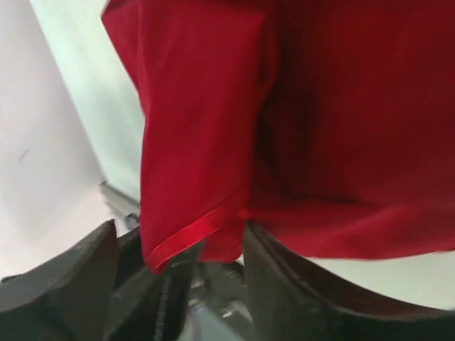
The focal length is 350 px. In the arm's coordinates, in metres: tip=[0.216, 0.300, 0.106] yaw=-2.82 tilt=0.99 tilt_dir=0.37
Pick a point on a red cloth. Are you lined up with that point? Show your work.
Red cloth: at (332, 100)
Where the gripper would land if it went straight down: (239, 194)
Offset right in the image ≈ -0.008 m (as if seen from straight overhead; perspective puts the point's pixel right of the landing spot)
Offset up in the image ≈ 0.021 m
Image right, in the arm's axes = (cos(yaw), sin(yaw)) = (cos(-2.82), sin(-2.82)) = (-0.949, -0.316)
Image up, in the arm's axes = (-sin(yaw), cos(yaw)) = (0.316, -0.949)
Move = offset right × image right + offset up × image up = -0.008 × (-0.949, -0.316) + 0.021 × (0.316, -0.949) = (0.014, -0.017) m
Goal = tip + move = (0.216, 0.300) + (0.014, -0.017) = (0.230, 0.283) m
Length of the move = √(0.014² + (-0.017)²) = 0.022 m
Lined up (within 0.02 m)? 0.022 ≥ 0.02, so no
